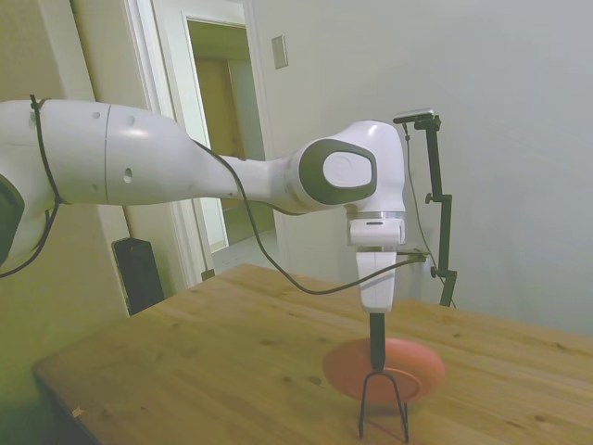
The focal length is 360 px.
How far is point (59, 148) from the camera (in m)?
0.343
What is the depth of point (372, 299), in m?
0.437
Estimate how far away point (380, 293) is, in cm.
43.5
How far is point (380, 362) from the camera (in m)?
0.512
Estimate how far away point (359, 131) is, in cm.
49.7
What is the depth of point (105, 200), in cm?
38.9
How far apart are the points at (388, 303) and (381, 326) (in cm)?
8.5
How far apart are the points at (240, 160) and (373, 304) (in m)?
0.275
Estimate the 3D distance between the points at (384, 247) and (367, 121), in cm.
17.8
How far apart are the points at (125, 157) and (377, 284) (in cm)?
31.0
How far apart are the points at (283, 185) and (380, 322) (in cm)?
23.3
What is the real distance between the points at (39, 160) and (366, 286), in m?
0.366
